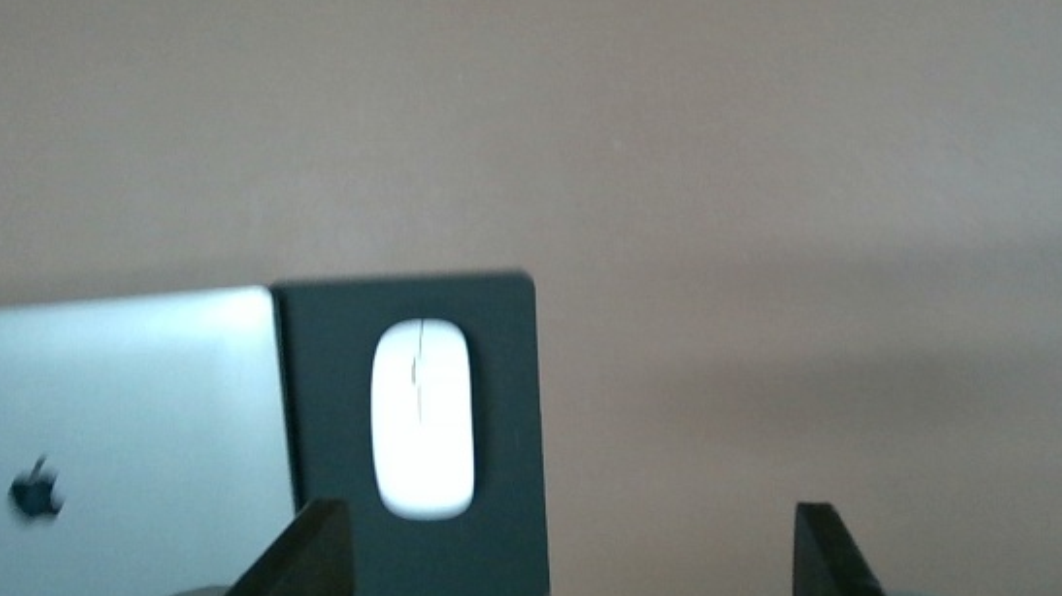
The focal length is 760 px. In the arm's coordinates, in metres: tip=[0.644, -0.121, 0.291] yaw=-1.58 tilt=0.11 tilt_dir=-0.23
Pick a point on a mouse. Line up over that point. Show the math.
Mouse: pixel (422, 416)
Going straight down, the gripper lands at: (593, 367)
Error right in the picture ≈ -0.102 m
Error up in the picture ≈ -0.026 m
Picture right, in the arm's axes = (cos(yaw), sin(yaw)) = (cos(-1.58), sin(-1.58)) = (-0.009, -1.000)
Picture up, in the arm's axes = (-sin(yaw), cos(yaw)) = (1.000, -0.009)
Move = error right × picture right + error up × picture up = -0.102 × (-0.009, -1.000) + (-0.026) × (1.000, -0.009) = (-0.025, 0.102) m
Goal = tip + move = (0.644, -0.121) + (-0.025, 0.102) = (0.619, -0.019) m
Length of the move = √((-0.025)² + 0.102²) = 0.105 m
Lined up already (within 0.02 m)? 0.105 ≥ 0.02, so no
